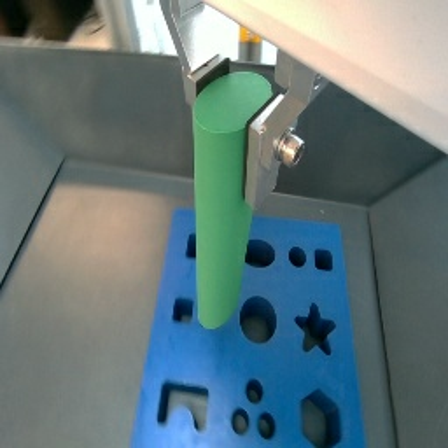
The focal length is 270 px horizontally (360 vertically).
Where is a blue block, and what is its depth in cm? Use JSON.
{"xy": [282, 371], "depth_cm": 29.2}
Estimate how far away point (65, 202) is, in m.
0.457
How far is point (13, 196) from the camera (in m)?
0.420
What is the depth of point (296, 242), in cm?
35.9
